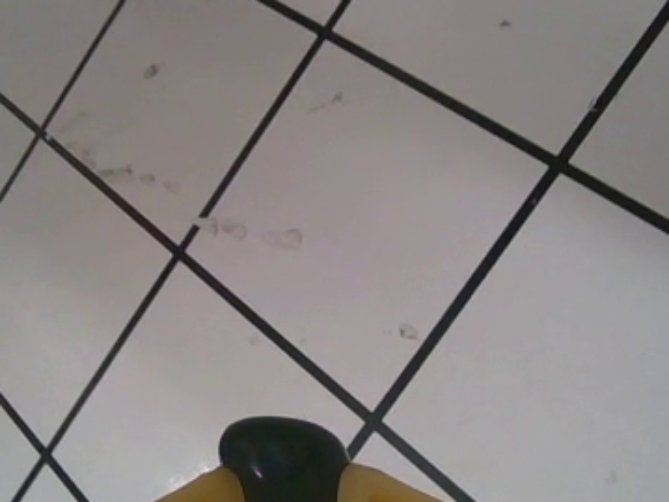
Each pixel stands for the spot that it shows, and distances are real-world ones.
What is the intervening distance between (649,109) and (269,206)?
0.129m

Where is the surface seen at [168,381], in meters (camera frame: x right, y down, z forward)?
(-0.063, 0.049, 0.274)

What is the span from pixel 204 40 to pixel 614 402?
0.201 metres

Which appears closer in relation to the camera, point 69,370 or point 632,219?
point 632,219

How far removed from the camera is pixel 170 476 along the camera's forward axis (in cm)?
26.7

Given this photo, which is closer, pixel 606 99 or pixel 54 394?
pixel 606 99

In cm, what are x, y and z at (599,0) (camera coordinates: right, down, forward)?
(8.3, -7.9, 23.7)

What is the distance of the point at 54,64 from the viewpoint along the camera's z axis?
32.8cm

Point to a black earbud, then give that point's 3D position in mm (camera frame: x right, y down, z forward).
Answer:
(282, 463), at (-6, 26, 89)

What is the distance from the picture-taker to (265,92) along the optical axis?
28.0cm

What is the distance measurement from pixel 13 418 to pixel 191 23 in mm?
181

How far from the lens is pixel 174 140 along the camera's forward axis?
11.53 inches

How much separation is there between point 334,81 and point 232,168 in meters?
0.051

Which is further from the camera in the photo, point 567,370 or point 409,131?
point 409,131

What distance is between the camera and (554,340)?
0.225 meters

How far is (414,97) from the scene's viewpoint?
0.840ft

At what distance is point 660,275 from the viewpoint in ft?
0.711

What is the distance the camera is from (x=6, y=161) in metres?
0.329
